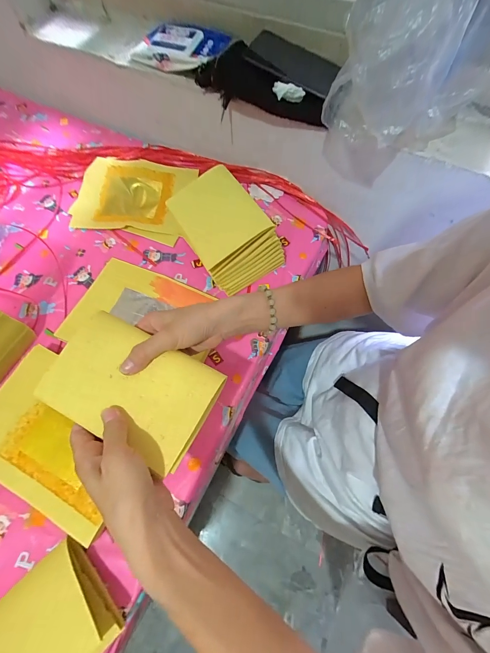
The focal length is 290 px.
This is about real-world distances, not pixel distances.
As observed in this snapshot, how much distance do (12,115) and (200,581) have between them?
98.4 centimetres

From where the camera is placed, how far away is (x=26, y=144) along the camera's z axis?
0.639 meters

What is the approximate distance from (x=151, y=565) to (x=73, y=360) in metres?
0.197

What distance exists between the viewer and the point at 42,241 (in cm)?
52.3

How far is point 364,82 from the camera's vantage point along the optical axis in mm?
322

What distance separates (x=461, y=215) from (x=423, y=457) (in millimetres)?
409

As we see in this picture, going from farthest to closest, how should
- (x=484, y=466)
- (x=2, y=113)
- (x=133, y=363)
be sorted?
(x=2, y=113) → (x=133, y=363) → (x=484, y=466)

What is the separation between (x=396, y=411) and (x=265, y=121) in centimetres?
48.6

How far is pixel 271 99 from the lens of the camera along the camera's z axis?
447 mm

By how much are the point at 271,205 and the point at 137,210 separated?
0.841ft

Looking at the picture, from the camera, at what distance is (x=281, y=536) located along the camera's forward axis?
0.987 metres

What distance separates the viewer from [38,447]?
0.375m

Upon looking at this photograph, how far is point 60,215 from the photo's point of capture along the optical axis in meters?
0.562

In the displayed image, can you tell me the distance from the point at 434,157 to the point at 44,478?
681 mm

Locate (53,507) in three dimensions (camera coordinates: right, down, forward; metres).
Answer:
(-0.229, 0.217, 0.343)

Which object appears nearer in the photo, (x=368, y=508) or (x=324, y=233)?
(x=368, y=508)

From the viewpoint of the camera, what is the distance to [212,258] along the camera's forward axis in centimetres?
55.6

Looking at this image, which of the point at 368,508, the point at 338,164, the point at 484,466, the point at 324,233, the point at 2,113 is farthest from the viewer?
the point at 2,113

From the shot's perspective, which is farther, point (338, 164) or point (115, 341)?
point (338, 164)

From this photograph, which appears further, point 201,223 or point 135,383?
point 201,223

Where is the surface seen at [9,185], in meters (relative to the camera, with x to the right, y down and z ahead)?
(-0.478, -0.286, 0.583)

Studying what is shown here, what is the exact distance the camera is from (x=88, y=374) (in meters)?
0.294

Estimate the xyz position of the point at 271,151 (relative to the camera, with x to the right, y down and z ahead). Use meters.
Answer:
(0.051, -0.333, 0.546)
